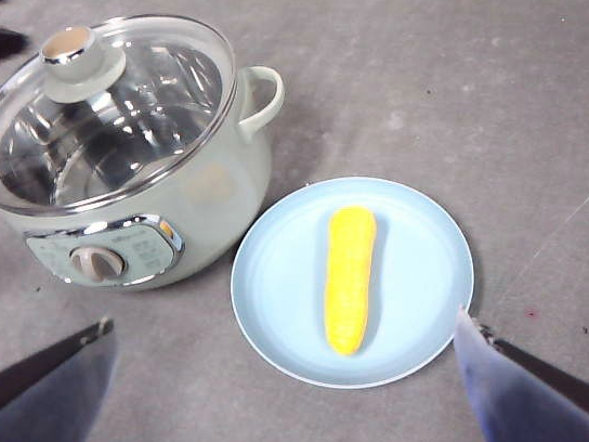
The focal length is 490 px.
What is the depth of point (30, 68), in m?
0.44
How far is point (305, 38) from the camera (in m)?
0.64
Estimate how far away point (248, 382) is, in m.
0.39
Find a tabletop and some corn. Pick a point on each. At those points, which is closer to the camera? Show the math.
Tabletop: pixel (541, 99), depth ≈ 49.8 cm
Corn: pixel (350, 277), depth ≈ 38.5 cm
Depths: 38.5 < 49.8
Closer: corn
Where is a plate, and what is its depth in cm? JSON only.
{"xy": [422, 250], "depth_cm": 42.3}
